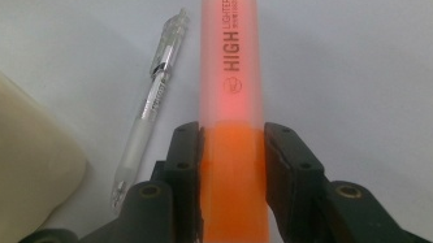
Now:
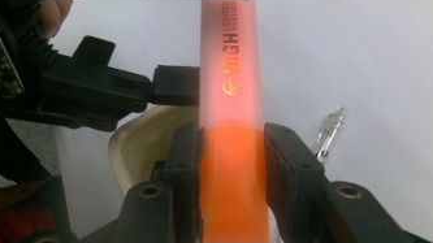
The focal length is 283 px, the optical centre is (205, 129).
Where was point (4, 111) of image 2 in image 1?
moved
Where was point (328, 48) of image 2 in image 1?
out of view
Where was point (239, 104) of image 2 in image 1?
moved
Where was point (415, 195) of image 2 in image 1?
[285, 81]
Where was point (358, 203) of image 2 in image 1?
on the gripper
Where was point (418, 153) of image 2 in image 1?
[280, 34]
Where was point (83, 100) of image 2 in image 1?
moved
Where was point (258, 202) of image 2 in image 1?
moved
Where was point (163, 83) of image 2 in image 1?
moved
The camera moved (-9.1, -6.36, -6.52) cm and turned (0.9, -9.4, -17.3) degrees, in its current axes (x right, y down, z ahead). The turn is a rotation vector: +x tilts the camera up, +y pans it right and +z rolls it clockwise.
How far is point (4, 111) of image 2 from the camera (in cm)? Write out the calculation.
Same point in image 1: it moved, so can't triangulate
Depth by eye: about 13.8 cm
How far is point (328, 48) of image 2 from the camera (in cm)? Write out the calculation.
Same point in image 1: out of view, so can't triangulate
Depth by eye: about 32.0 cm
